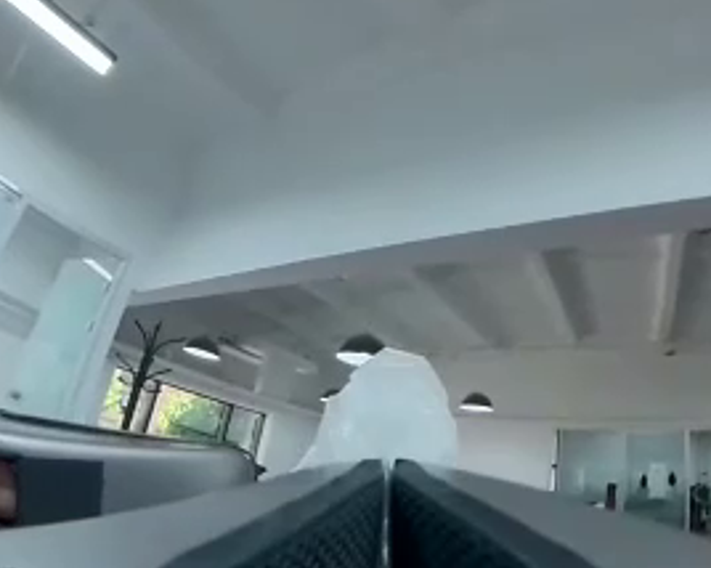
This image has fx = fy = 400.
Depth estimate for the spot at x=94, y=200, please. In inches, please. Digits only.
118
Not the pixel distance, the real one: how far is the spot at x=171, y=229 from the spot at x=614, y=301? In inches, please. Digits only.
172
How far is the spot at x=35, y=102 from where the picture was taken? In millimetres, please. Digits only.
2669
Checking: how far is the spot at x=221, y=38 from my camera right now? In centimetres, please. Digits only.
256
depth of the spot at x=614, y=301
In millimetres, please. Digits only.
3703
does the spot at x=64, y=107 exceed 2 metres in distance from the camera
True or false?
true
